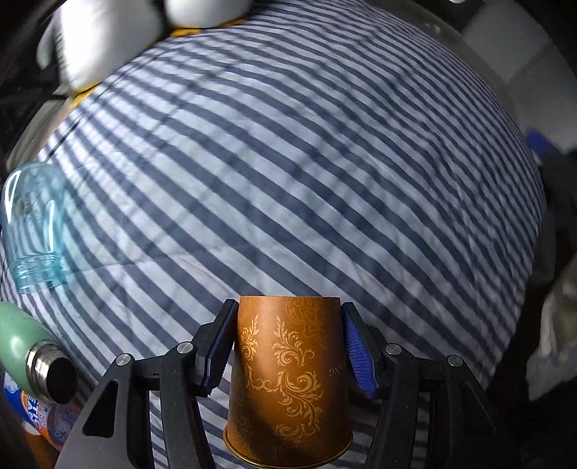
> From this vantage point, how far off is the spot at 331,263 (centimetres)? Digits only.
15.2
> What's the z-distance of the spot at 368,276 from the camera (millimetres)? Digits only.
155
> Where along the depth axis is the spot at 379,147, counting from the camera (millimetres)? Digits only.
173
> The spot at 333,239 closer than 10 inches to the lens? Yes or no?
yes
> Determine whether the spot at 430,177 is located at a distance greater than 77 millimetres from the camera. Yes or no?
yes
